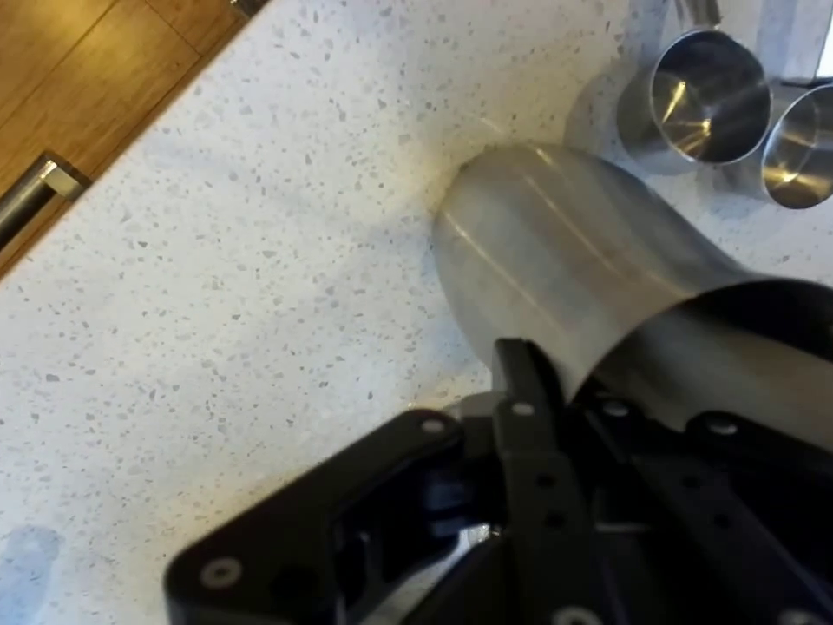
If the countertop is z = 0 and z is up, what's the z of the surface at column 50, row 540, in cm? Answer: 0.0
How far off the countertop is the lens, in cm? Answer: 25.8
